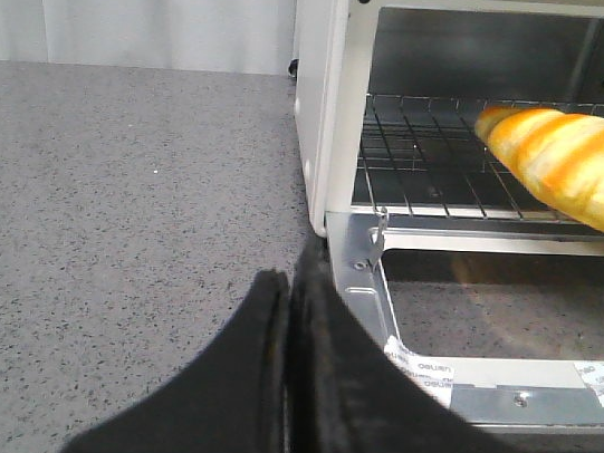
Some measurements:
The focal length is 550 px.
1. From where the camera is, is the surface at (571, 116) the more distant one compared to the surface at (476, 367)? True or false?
True.
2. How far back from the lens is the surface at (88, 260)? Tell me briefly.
Its depth is about 38.6 cm.
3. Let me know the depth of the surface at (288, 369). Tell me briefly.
It's 10.8 cm away.
